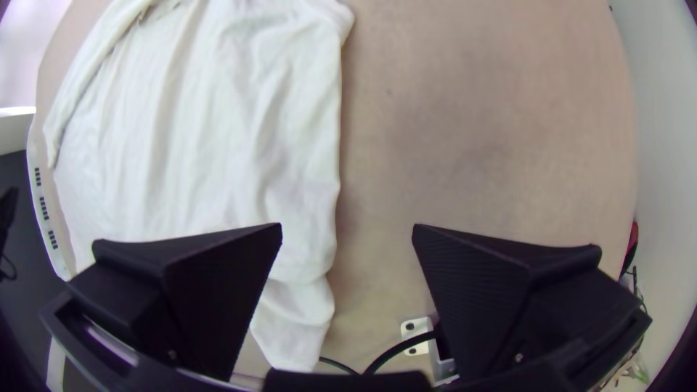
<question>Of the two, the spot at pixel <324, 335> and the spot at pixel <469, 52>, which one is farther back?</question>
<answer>The spot at pixel <324, 335></answer>
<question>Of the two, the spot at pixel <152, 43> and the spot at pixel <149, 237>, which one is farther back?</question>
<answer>The spot at pixel <149, 237></answer>
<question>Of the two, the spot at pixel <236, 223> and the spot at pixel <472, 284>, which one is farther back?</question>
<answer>The spot at pixel <236, 223></answer>
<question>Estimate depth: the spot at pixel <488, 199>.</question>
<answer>15.9 cm</answer>
